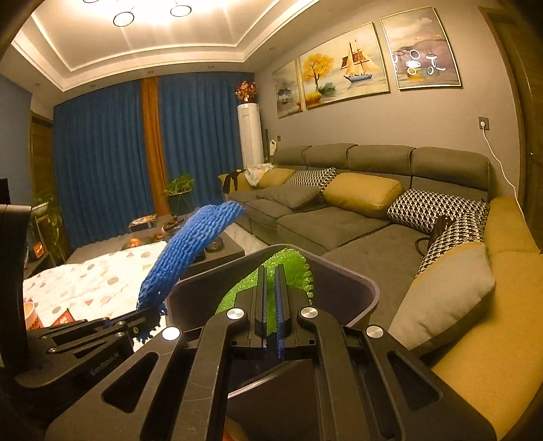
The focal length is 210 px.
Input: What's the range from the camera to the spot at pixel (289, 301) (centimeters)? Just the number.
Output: 9.1
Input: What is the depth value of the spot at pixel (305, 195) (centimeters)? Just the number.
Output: 176.2
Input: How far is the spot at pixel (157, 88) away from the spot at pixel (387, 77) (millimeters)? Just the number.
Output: 3155
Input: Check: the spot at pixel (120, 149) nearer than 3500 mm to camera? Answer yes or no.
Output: Yes.
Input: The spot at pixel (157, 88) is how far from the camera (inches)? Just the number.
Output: 97.1
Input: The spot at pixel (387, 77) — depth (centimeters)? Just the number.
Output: 131.3
